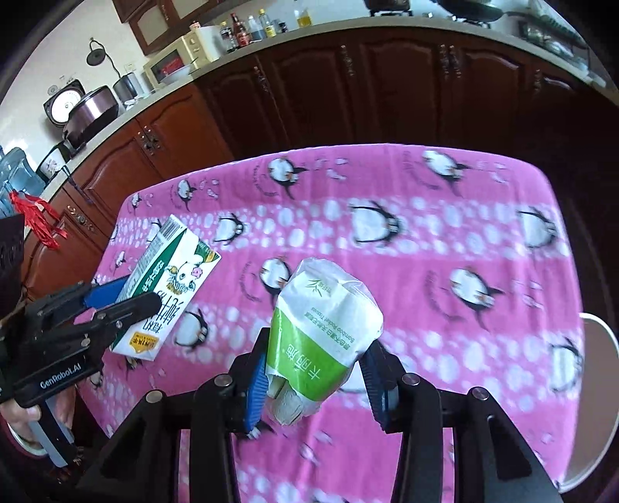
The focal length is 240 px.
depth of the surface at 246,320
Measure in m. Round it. 0.23 m
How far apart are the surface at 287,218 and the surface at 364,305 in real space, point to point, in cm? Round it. 21 cm
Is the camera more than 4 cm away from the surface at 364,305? yep
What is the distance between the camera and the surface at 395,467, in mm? 122 mm
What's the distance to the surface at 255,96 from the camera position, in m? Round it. 0.90 m
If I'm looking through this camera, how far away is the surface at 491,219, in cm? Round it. 19 cm
